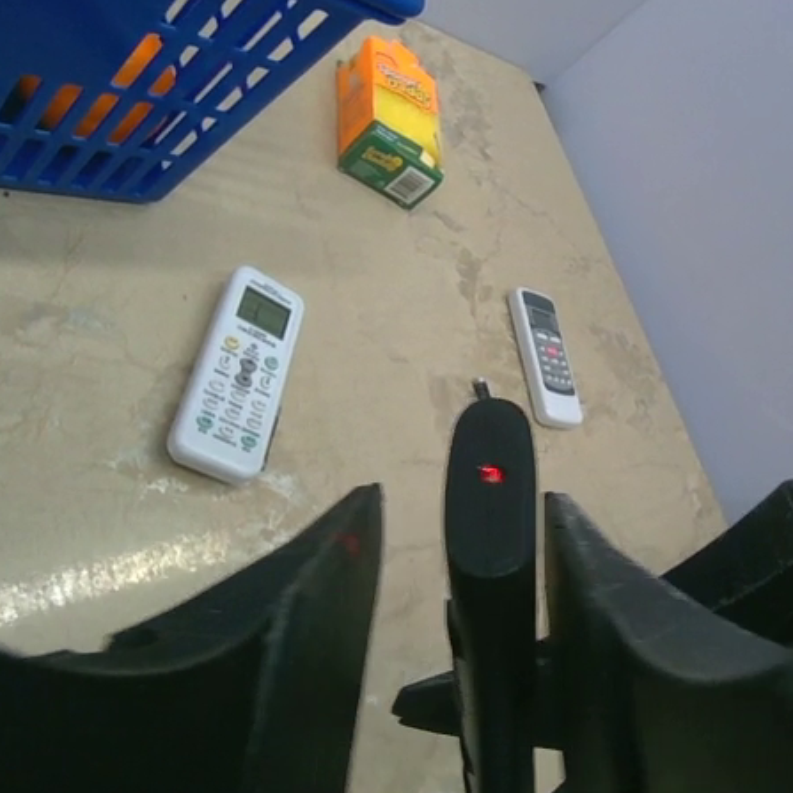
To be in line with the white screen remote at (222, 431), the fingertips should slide 13 cm to the left.
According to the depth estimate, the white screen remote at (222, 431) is 36 cm from the camera.
